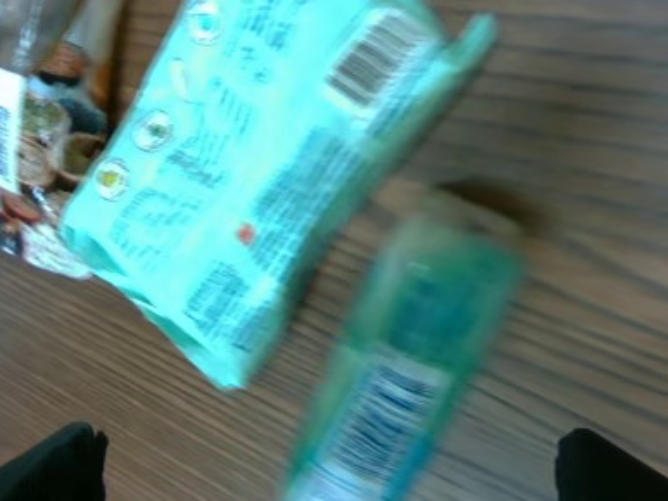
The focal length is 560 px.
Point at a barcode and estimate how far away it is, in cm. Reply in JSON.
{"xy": [390, 44], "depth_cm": 13.4}
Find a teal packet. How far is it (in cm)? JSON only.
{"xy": [309, 68], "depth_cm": 13.7}
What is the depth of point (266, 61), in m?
0.143
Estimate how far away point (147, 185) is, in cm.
16.4
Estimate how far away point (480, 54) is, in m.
0.144
